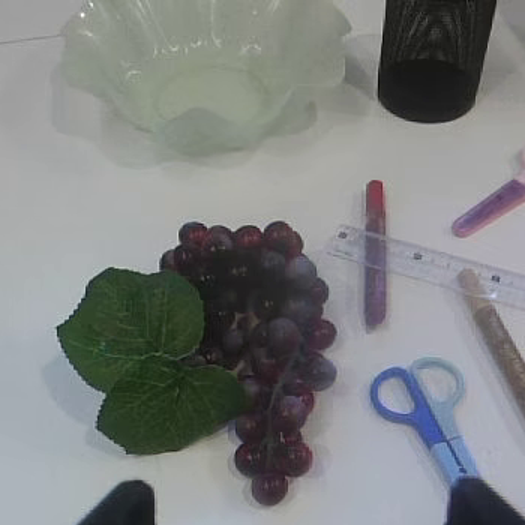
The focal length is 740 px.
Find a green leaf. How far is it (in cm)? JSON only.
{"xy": [162, 404], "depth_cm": 37.0}
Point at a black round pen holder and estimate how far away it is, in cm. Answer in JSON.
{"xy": [432, 38], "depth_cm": 52.6}
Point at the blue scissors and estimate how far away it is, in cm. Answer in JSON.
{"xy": [432, 416], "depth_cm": 40.1}
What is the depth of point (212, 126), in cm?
51.7
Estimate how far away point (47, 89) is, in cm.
61.0
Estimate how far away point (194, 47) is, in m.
0.628
